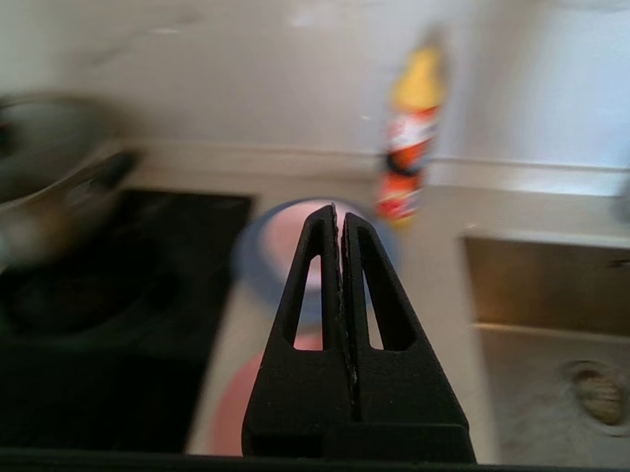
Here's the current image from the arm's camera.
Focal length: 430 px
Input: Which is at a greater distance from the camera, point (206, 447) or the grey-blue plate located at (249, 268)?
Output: the grey-blue plate located at (249, 268)
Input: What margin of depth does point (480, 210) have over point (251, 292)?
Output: 131 millimeters
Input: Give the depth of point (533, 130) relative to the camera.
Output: 602 millimeters
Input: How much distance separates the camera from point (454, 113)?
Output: 590 millimeters
